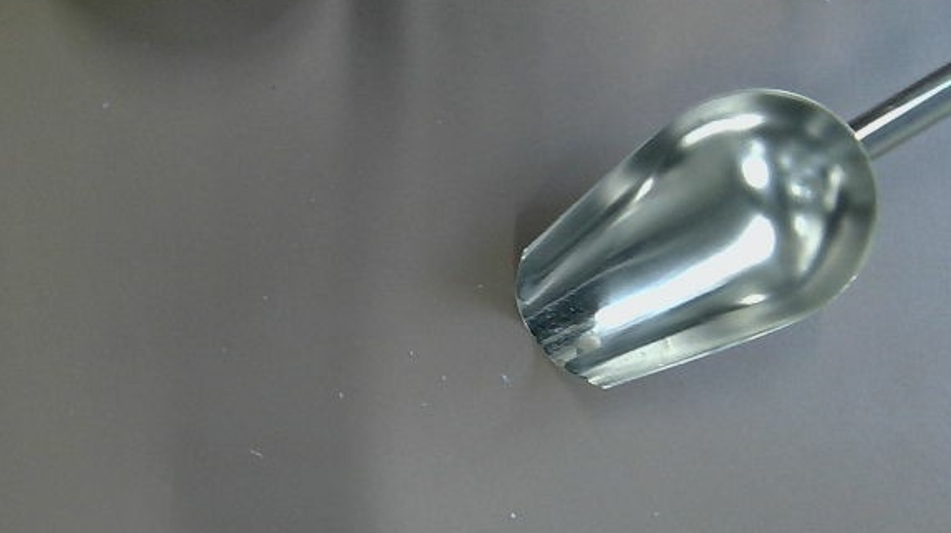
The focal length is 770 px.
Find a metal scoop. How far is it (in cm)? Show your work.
Pixel: (731, 225)
Opposite edges: (703, 102), (785, 325)
Span in pixels = √((785 - 703)² + (325 - 102)²) = 238 px
True span ≈ 10.0 cm
Distance from the camera = focal length × true span / span in pixels = 770 × 10.0 / 238 = 32.4 cm
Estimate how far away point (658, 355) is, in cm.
33.2
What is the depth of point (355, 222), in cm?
35.2
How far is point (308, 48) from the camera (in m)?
0.353
